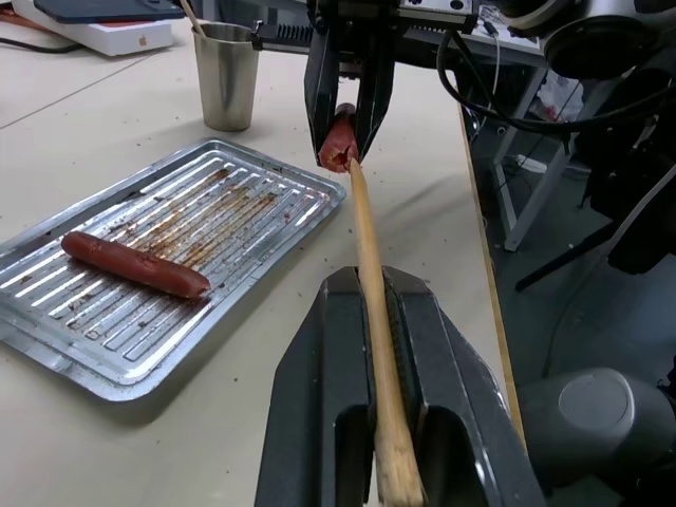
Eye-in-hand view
Question: Would the sausage at (x=118, y=259) have to move rightward in the image to sit directly above or below the small plain dull-silver metal cup at (x=226, y=55)?
Answer: Yes.

Question: If the wooden skewer at (x=399, y=485) tows the sausage at (x=118, y=259) behind it, which way is the pair heading in the image, right or left?
Answer: Right.

Question: Would the wooden skewer at (x=399, y=485) lead if the wooden skewer at (x=399, y=485) and the small plain dull-silver metal cup at (x=226, y=55) got reeled in toward the camera together?
Answer: Yes.

Question: With the gripper at the image centre, which of its sides is more likely to bump the small plain dull-silver metal cup at (x=226, y=55), left or right?
Answer: Left.

Question: Leaving out the nearer of the wooden skewer at (x=399, y=485) and the sausage at (x=118, y=259) to the camera, is the wooden skewer at (x=399, y=485) the one left?
Answer: No.

